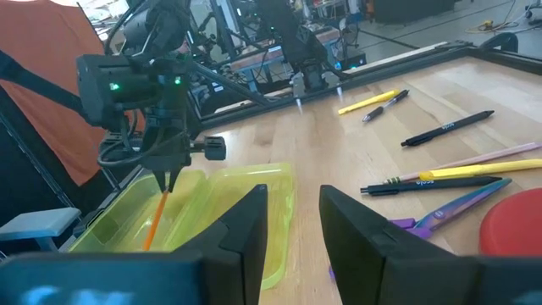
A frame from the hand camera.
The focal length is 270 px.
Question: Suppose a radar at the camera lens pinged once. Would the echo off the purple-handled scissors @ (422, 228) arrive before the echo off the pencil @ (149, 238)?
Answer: yes

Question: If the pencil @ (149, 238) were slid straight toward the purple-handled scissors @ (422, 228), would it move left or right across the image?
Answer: right

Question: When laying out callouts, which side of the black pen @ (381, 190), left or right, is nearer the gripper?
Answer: left

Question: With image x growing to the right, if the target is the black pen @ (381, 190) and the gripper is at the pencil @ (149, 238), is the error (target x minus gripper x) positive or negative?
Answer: positive

